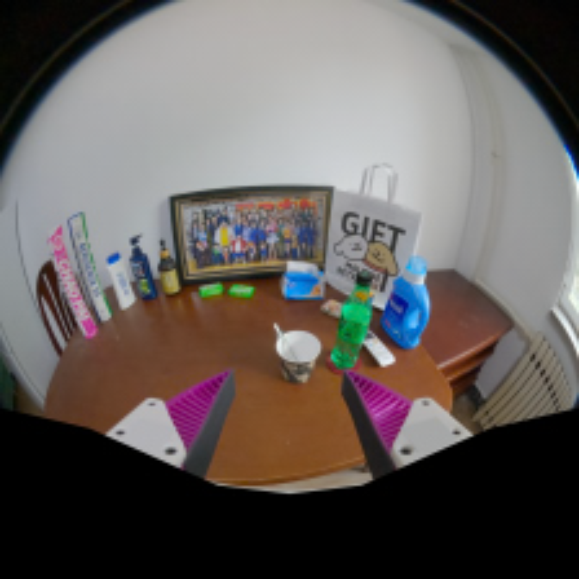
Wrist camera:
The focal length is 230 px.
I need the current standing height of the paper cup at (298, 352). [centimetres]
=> The paper cup at (298, 352) stands 9.1 centimetres high.
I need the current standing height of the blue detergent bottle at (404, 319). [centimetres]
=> As it sits, the blue detergent bottle at (404, 319) is 22.8 centimetres tall.
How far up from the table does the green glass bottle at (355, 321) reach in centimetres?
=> In this pose, the height of the green glass bottle at (355, 321) is 23.7 centimetres.
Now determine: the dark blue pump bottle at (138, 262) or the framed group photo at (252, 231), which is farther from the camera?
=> Of the pair the dark blue pump bottle at (138, 262) and the framed group photo at (252, 231), the one farther out is the framed group photo.
